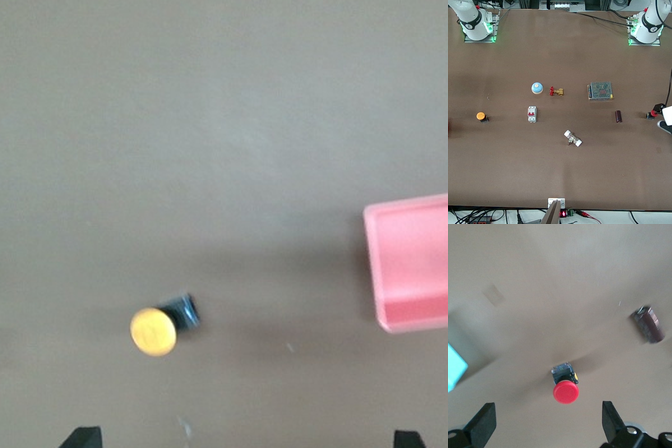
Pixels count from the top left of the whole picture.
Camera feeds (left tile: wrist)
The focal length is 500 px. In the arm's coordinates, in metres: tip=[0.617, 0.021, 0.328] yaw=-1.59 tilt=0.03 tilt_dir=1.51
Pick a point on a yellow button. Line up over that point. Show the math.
Yellow button: at (157, 328)
Going straight down, the gripper lands at: (281, 283)
Error right in the picture ~ -0.110 m
Error up in the picture ~ -0.030 m
Picture right, in the arm's axes = (cos(yaw), sin(yaw)) = (cos(-1.59), sin(-1.59)) = (-0.019, -1.000)
Picture up, in the arm's axes = (-sin(yaw), cos(yaw)) = (1.000, -0.019)
Move = error right * picture right + error up * picture up = -0.110 * (-0.019, -1.000) + (-0.030) * (1.000, -0.019) = (-0.028, 0.111) m
Goal = tip + move = (0.617, 0.021) + (-0.028, 0.111) = (0.589, 0.132) m
Distance to move = sqrt((-0.028)**2 + 0.111**2) = 0.114 m
Lined up before moving (within 0.02 m)? 0.114 >= 0.02, so no
